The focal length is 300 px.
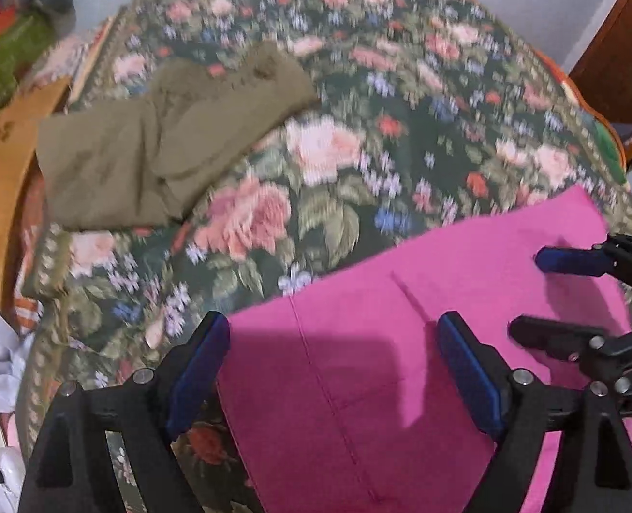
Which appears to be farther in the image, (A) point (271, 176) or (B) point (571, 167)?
(B) point (571, 167)

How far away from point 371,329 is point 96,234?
0.253 m

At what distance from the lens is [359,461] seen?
95 millimetres

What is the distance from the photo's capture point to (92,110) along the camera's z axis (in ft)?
0.797

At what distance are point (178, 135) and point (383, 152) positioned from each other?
0.205 metres

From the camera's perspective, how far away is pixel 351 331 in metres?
0.128

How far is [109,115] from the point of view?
0.814 ft

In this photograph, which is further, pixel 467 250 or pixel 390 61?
pixel 390 61

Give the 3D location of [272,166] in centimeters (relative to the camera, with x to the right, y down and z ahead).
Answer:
(-2.9, -5.9, 19.0)

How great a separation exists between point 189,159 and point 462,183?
23.5 cm

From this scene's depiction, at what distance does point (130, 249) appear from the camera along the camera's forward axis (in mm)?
231

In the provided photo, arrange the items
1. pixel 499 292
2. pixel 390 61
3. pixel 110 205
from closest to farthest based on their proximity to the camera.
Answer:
pixel 499 292 < pixel 110 205 < pixel 390 61

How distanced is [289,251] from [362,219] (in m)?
0.048

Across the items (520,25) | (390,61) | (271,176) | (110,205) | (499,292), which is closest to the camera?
(499,292)

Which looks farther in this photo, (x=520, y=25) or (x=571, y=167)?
(x=520, y=25)

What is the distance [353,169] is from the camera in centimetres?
18.9

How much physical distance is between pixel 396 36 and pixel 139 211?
1.185ft

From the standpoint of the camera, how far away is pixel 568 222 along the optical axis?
0.611ft

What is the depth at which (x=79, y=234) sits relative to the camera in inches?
8.50

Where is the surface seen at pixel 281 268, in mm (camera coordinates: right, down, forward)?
(-19, 7, 160)

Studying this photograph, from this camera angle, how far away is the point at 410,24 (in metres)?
0.317

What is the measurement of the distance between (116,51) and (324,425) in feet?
1.671

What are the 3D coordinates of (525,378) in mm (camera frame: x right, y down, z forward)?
(59, 37, 64)
